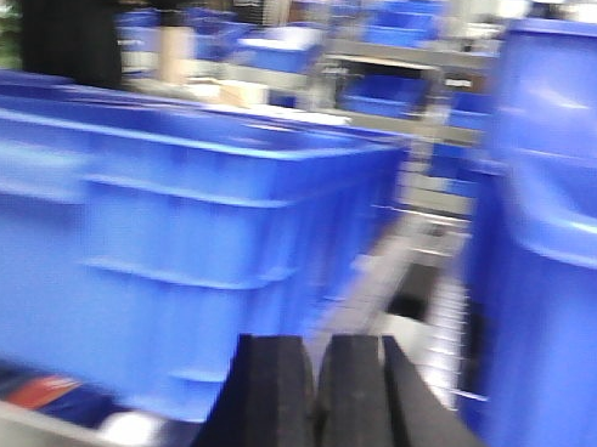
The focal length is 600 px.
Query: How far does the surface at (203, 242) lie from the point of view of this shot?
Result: 34 centimetres
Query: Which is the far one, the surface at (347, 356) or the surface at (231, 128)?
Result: the surface at (231, 128)
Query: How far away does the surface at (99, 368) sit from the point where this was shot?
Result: 38 centimetres
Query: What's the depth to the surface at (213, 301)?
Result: 35 centimetres
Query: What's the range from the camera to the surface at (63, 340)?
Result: 38 centimetres
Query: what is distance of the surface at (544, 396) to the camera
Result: 27 centimetres
